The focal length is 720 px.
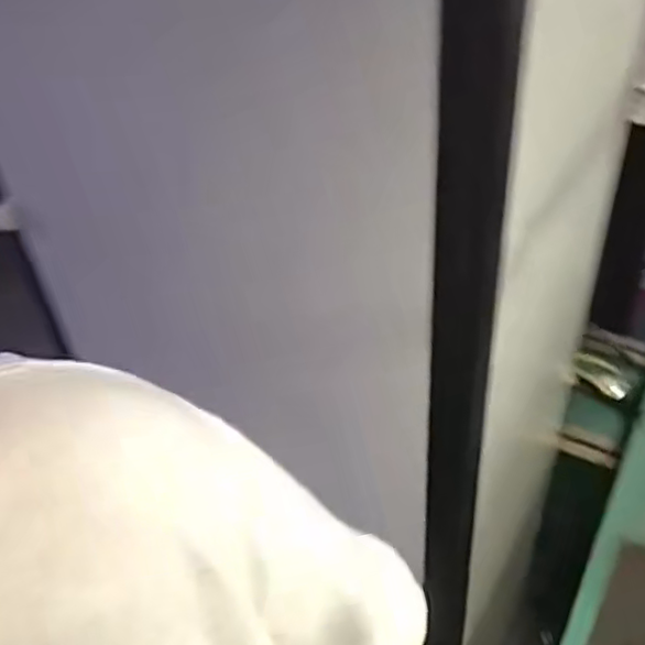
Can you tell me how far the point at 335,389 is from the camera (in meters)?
0.774

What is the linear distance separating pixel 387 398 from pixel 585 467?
814 millimetres

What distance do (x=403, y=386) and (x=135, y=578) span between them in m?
0.564

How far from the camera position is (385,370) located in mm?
748

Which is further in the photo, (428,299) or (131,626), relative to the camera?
(428,299)

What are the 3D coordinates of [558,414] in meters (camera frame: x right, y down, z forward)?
(0.452, 0.176, 1.318)

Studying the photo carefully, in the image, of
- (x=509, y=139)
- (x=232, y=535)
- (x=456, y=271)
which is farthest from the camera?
(x=456, y=271)

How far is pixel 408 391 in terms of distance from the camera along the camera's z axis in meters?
0.756

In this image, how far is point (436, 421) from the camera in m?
0.762

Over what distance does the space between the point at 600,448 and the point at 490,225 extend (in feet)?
2.882

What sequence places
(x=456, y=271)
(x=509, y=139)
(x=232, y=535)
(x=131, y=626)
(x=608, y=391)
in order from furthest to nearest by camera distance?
1. (x=608, y=391)
2. (x=456, y=271)
3. (x=509, y=139)
4. (x=232, y=535)
5. (x=131, y=626)

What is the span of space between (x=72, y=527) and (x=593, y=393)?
142.8cm

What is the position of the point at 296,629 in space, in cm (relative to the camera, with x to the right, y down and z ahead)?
(-1.0, 13.0, 30.1)

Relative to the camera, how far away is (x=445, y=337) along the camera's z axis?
709 millimetres

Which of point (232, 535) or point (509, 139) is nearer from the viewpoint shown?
point (232, 535)

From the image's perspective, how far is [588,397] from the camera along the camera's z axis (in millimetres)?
1445

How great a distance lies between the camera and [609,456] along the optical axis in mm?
1317

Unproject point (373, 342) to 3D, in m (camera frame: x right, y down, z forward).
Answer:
(0.055, 0.022, 0.733)

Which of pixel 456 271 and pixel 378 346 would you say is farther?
pixel 378 346

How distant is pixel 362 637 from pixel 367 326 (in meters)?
0.402

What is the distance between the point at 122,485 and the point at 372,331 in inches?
20.63

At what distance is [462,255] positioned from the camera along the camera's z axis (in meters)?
0.640

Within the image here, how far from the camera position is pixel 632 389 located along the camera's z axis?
1.449 metres
